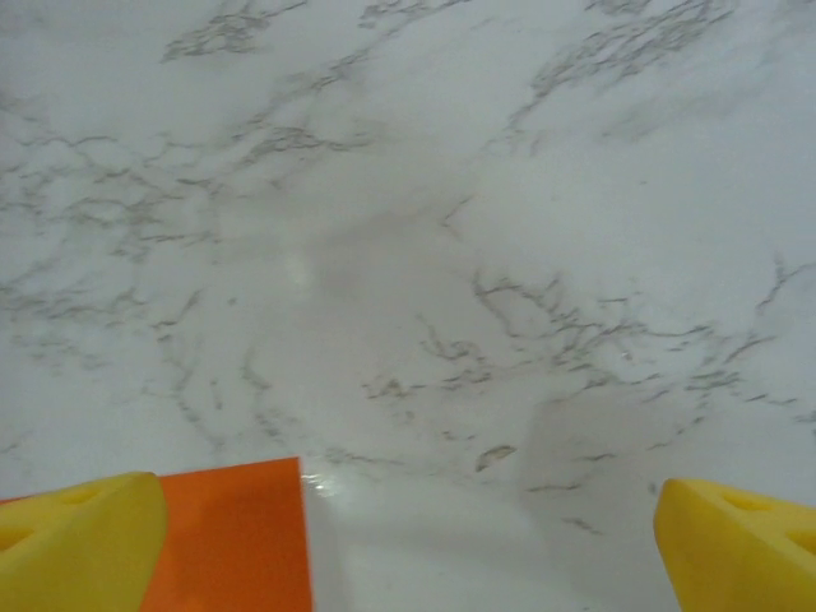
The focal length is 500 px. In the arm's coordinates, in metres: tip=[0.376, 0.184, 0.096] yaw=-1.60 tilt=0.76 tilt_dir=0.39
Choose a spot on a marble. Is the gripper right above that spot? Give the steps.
Marble: pixel (474, 255)
Going straight down, the gripper lands at: (500, 475)
Offset right in the image ≈ -0.006 m
Offset up in the image ≈ 0.077 m
Image right, in the arm's axes = (cos(yaw), sin(yaw)) = (cos(-1.60), sin(-1.60)) = (-0.029, -1.000)
Image up, in the arm's axes = (-sin(yaw), cos(yaw)) = (1.000, -0.029)
Move = offset right × image right + offset up × image up = -0.006 × (-0.029, -1.000) + 0.077 × (1.000, -0.029) = (0.077, 0.004) m
Goal = tip + move = (0.376, 0.184) + (0.077, 0.004) = (0.453, 0.188) m
Length of the move = √(0.077² + 0.004²) = 0.077 m
Lined up (within 0.02 m)? 0.077 ≥ 0.02, so no
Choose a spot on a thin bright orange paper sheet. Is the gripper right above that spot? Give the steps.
Thin bright orange paper sheet: pixel (236, 548)
Going straight down, the gripper lands at: (500, 475)
Offset right in the image ≈ -0.104 m
Offset up in the image ≈ -0.030 m
Image right, in the arm's axes = (cos(yaw), sin(yaw)) = (cos(-1.60), sin(-1.60)) = (-0.029, -1.000)
Image up, in the arm's axes = (-sin(yaw), cos(yaw)) = (1.000, -0.029)
Move = offset right × image right + offset up × image up = -0.104 × (-0.029, -1.000) + (-0.030) × (1.000, -0.029) = (-0.027, 0.105) m
Goal = tip + move = (0.376, 0.184) + (-0.027, 0.105) = (0.349, 0.289) m
Length of the move = √((-0.027)² + 0.105²) = 0.108 m
Lined up (within 0.02 m)? 0.108 ≥ 0.02, so no
